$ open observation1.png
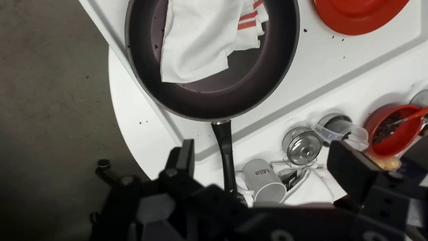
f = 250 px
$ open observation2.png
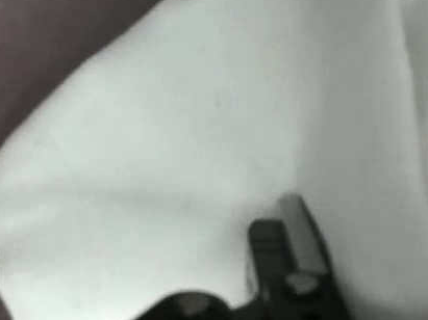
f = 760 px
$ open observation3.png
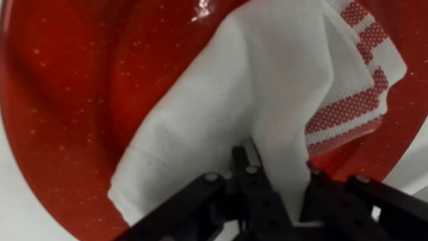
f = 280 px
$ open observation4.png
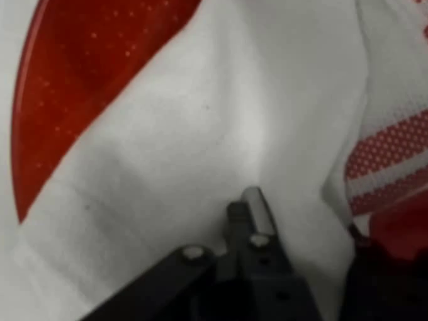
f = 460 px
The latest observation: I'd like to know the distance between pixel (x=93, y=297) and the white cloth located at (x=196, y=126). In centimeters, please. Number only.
6.4

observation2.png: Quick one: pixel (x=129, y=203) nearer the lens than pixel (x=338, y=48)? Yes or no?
No.

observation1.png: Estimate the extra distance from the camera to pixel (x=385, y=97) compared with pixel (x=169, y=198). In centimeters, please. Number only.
53.4

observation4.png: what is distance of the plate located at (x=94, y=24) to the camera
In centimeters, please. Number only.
14.5

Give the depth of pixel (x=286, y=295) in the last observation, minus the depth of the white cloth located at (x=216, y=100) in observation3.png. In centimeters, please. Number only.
-4.9

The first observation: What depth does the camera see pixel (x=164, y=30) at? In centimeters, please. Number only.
44.1

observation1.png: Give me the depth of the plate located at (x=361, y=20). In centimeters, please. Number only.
52.0

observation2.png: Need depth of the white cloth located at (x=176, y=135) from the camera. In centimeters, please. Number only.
17.7

